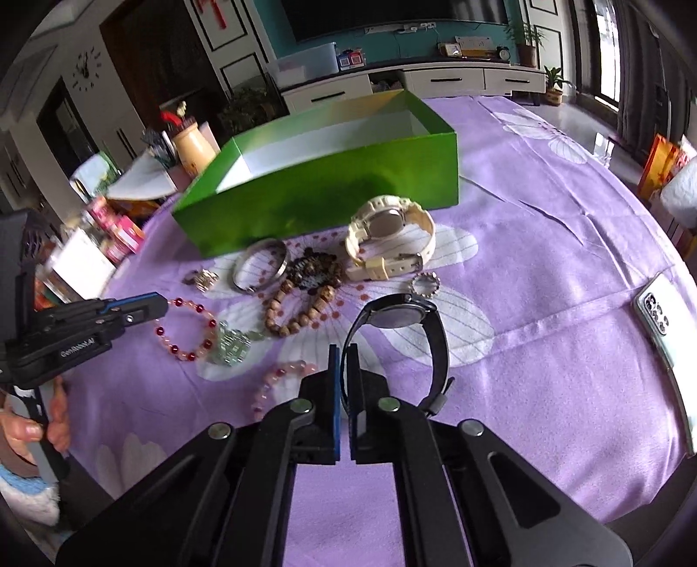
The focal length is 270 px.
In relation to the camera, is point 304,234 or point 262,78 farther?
point 262,78

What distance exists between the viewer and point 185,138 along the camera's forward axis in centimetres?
37.8

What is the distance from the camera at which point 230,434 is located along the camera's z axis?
64 mm

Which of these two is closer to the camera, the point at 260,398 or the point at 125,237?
the point at 260,398

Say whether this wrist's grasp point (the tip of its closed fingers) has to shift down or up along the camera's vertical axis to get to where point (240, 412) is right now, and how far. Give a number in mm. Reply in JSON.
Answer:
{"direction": "down", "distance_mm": 52}

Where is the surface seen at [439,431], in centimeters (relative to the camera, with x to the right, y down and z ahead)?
(3.0, 4.6, 7.1)

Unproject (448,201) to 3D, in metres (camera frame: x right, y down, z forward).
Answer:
(0.094, -0.074, 0.222)

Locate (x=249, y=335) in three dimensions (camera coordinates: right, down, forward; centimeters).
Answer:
(-7.4, 4.0, 19.9)

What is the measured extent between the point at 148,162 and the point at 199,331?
1.642 feet

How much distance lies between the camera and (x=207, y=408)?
16.6 centimetres

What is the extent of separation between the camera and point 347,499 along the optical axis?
11.0 cm

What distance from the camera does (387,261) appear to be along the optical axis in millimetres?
183

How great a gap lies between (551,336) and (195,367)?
0.268 metres

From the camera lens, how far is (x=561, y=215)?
7.38 inches

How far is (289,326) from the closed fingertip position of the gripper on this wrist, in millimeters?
72

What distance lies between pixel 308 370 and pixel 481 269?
5.59 inches

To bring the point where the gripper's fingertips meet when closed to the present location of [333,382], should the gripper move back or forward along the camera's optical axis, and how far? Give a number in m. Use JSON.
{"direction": "back", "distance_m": 0.034}

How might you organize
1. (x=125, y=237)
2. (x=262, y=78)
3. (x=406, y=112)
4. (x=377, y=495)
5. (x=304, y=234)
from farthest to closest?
1. (x=262, y=78)
2. (x=125, y=237)
3. (x=406, y=112)
4. (x=304, y=234)
5. (x=377, y=495)

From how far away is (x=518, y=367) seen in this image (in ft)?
0.428

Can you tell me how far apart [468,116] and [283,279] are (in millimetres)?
416

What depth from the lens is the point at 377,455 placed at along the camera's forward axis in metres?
0.066

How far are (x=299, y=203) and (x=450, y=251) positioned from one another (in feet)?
0.436

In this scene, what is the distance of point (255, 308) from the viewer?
0.215 metres

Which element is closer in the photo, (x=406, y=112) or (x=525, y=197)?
(x=525, y=197)

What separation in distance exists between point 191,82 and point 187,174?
3671 mm

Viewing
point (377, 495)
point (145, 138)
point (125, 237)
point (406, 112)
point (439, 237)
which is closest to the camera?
point (377, 495)

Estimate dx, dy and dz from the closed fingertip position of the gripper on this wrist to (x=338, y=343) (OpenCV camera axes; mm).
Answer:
(-5, 2, 44)
